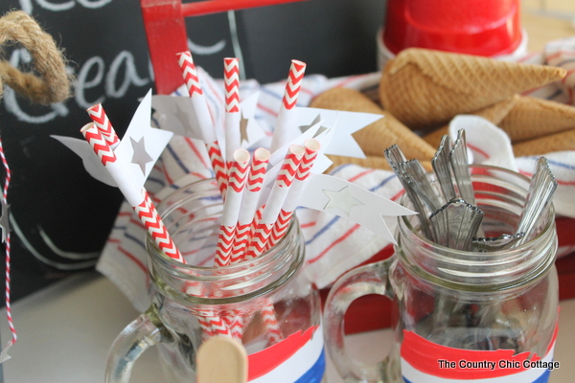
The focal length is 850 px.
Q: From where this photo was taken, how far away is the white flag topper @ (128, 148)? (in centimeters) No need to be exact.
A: It's 43 centimeters away.
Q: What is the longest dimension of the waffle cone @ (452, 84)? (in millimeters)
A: About 134 millimeters.
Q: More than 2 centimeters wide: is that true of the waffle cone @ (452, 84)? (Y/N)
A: Y
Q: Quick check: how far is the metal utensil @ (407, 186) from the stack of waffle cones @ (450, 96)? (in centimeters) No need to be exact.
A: Roughly 18 centimeters in a straight line.
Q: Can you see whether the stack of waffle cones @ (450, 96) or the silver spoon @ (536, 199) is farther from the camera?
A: The more distant is the stack of waffle cones.
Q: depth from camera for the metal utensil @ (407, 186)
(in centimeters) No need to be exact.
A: It's 44 centimeters away.
